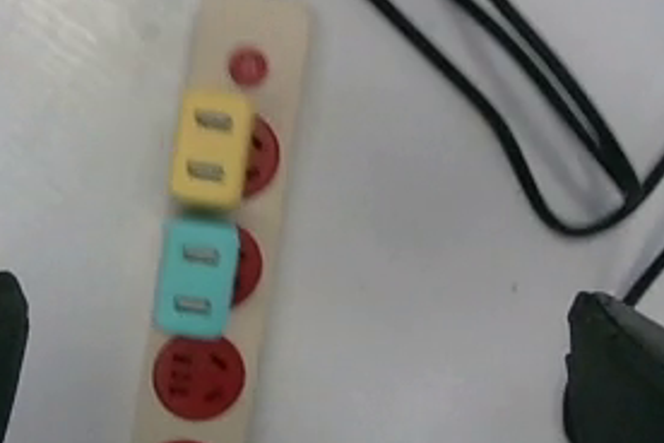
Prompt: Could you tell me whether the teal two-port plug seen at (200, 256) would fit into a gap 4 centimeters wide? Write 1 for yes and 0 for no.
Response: 1

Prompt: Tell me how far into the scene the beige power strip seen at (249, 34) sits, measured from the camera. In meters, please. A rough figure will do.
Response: 0.38 meters.

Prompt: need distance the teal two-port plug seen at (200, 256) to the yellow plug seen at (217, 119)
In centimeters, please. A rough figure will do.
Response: 5 centimeters.

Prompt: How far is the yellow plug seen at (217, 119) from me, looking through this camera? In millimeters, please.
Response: 332 millimeters.

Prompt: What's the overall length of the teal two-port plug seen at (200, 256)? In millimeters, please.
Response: 41 millimeters.

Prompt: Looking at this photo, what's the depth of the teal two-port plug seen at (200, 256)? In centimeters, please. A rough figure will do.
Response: 33 centimeters.

